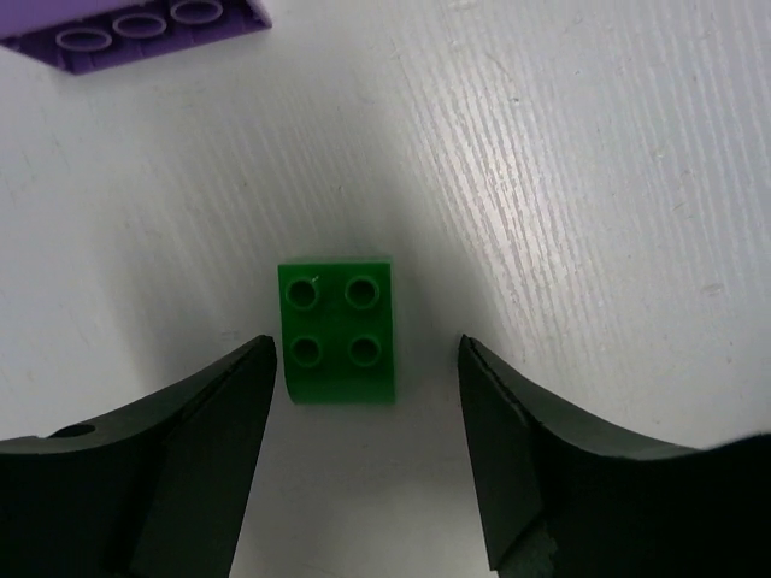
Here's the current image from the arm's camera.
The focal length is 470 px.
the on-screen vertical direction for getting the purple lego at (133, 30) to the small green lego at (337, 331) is down
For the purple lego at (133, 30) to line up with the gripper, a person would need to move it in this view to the right.
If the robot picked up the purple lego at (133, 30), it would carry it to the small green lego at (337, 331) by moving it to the right in the frame.
